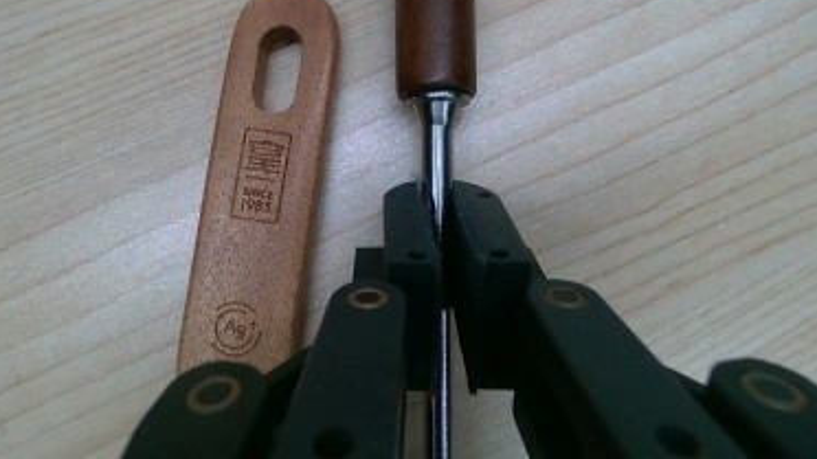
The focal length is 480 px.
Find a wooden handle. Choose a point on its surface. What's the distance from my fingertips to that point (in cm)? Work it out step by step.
Where the fingertips would meet: pixel (427, 227), depth ≈ 11.4 cm
Wooden handle: pixel (262, 181), depth ≈ 10.5 cm
Forward = object depth − fingertip depth = 10.5 − 11.4 = -0.9 cm
Right of the fingertips ≈ -3.7 cm
Down from the fingertips ≈ -1.1 cm
Distance = √(forward² + right² + down²) = √((-0.9)² + (-3.7)² + (-1.1)²) = 4.0 cm
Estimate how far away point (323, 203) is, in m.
0.114
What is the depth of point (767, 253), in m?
0.112
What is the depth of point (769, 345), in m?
0.111
